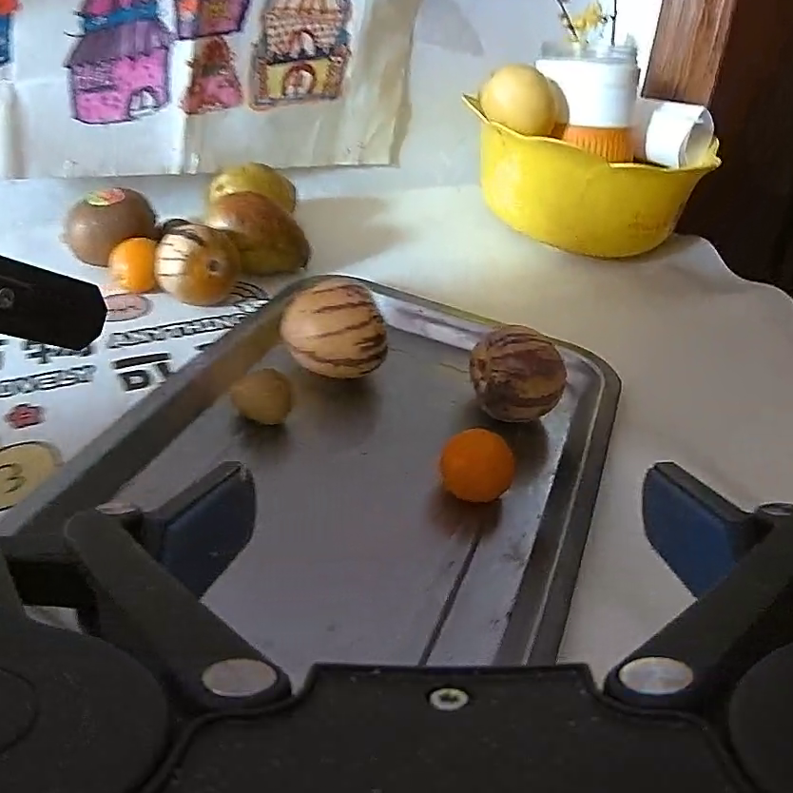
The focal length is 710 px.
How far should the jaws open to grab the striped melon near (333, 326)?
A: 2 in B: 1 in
A
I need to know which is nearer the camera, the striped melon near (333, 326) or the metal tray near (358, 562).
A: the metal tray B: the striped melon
A
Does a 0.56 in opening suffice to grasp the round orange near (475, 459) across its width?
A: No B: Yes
A
